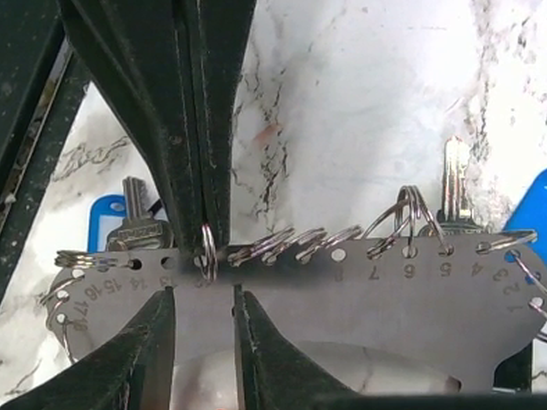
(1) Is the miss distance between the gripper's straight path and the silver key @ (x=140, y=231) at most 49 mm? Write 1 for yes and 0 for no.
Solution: 1
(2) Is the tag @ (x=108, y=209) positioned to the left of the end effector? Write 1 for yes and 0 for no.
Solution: 1
